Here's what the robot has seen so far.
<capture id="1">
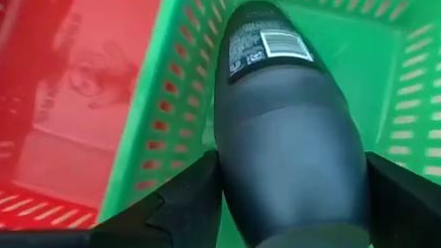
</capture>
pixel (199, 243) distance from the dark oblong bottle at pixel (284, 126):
3.5 cm
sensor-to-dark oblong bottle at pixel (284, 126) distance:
8.4 cm
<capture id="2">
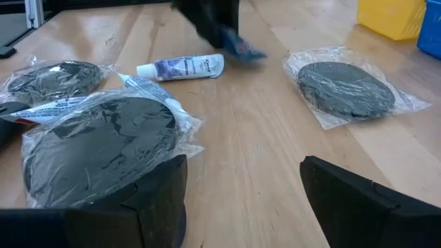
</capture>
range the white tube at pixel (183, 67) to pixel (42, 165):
16.0 cm
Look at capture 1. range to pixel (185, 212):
7.0 cm
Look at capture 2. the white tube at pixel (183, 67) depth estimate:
25.1 cm
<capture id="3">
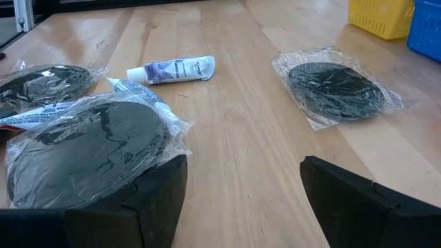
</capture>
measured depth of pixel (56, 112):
19.6 cm
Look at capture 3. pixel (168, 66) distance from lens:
24.9 cm
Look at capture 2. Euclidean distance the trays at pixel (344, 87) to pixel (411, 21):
17.2 cm
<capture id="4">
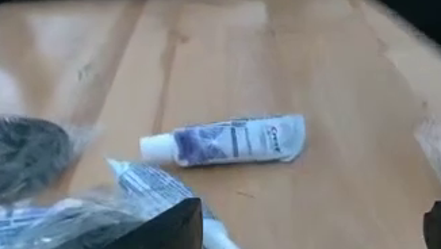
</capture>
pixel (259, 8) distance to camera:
48.6 cm
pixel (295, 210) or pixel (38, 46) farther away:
pixel (38, 46)
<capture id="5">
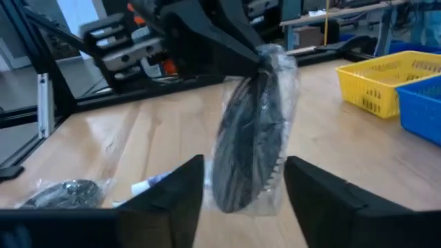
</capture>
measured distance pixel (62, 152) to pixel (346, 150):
44.2 cm
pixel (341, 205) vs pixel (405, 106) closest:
pixel (341, 205)
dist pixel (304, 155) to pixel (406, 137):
13.1 cm
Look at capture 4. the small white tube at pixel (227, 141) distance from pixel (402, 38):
22.9 cm
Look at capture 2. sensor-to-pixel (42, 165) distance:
13.7 cm
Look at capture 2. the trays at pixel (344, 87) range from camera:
22.1 cm
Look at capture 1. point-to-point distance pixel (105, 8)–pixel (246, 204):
14.7 cm
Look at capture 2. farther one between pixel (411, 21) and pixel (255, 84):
pixel (411, 21)
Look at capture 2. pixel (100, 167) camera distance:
13.6 cm
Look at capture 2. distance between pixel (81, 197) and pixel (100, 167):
1.9 cm
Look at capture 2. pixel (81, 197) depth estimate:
12.5 cm
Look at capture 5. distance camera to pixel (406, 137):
28.1 cm
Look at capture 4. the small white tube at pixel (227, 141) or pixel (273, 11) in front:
the small white tube at pixel (227, 141)
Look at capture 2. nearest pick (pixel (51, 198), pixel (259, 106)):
pixel (51, 198)
